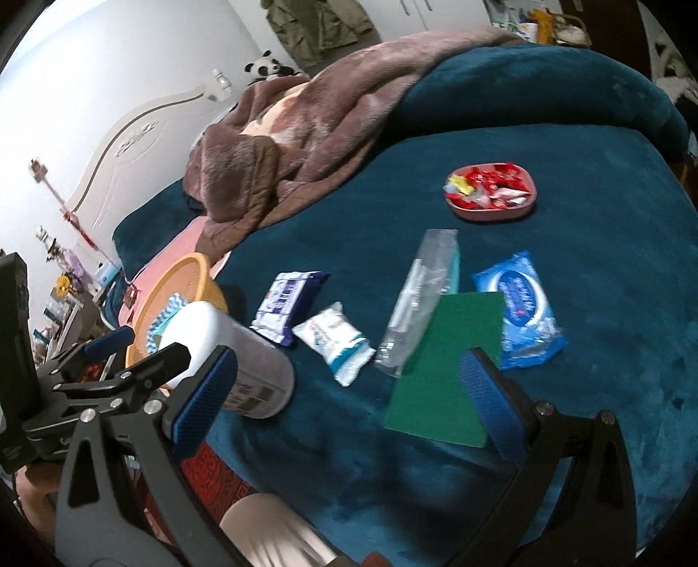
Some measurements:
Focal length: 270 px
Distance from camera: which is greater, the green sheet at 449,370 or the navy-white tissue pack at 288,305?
The navy-white tissue pack
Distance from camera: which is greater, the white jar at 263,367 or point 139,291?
Point 139,291
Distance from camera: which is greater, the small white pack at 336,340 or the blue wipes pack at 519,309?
The small white pack
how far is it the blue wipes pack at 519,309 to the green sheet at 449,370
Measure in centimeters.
8.8 centimeters
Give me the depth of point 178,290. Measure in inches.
19.6 inches
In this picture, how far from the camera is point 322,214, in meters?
0.543 meters
